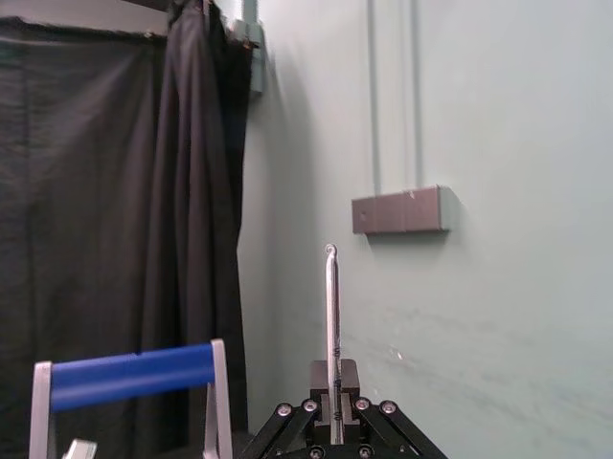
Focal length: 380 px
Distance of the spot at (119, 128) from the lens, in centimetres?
125.6

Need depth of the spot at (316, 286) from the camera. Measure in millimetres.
1151

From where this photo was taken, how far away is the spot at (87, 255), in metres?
1.222

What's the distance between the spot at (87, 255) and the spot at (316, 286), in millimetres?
754

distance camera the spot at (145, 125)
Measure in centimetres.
125.4

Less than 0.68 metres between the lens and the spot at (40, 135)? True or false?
False.

